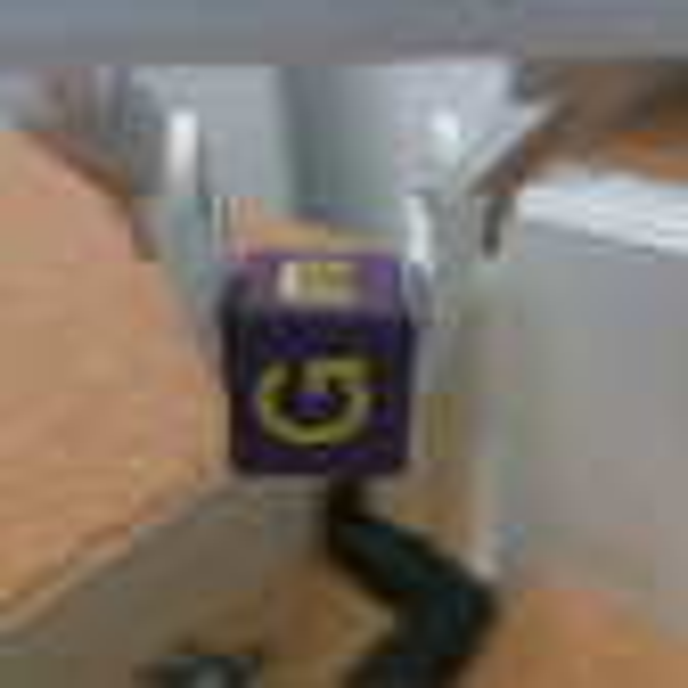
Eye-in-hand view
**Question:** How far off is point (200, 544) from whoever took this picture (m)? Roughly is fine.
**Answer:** 0.31m

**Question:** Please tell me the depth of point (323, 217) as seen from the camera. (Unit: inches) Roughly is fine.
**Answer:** 39in

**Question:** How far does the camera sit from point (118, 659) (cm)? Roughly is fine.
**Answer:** 29cm

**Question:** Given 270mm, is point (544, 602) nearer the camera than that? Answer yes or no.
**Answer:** No

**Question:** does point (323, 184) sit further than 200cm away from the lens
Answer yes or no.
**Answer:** No

